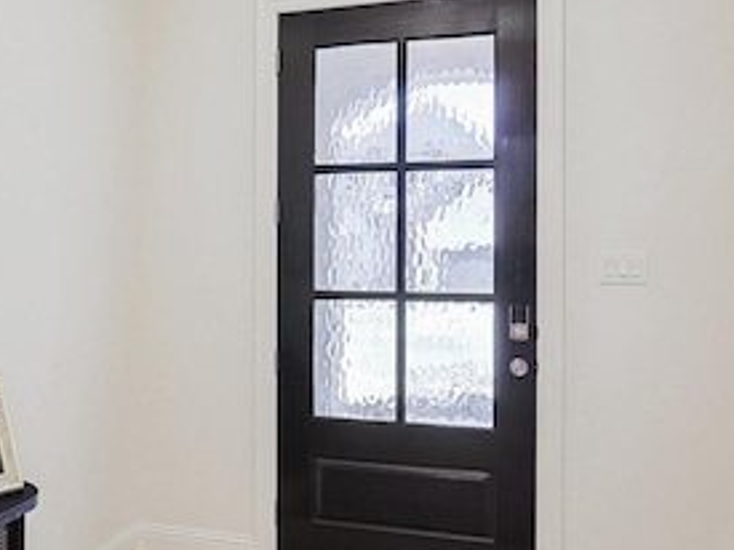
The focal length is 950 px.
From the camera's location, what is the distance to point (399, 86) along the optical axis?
3.56m

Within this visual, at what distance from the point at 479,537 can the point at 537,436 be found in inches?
16.9

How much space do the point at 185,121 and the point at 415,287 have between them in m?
1.10

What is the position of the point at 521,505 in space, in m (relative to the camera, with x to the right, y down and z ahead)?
(0.52, 0.81, 3.53)

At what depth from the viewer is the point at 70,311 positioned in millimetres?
3190

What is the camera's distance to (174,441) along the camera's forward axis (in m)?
3.74

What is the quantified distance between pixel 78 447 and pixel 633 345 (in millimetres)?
1939

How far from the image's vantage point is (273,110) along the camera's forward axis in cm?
364

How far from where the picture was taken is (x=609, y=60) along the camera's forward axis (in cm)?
344

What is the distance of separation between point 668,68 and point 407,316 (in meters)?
1.19

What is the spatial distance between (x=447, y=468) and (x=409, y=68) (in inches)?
57.5

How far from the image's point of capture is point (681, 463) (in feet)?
11.3

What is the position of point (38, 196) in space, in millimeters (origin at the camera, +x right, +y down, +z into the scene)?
(-1063, -258, 2956)

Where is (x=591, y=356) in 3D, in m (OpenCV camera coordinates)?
(0.74, 0.28, 3.47)

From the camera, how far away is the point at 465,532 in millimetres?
3570

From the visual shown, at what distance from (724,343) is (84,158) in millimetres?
2228

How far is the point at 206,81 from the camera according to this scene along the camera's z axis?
369cm

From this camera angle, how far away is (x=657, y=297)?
3.43 m
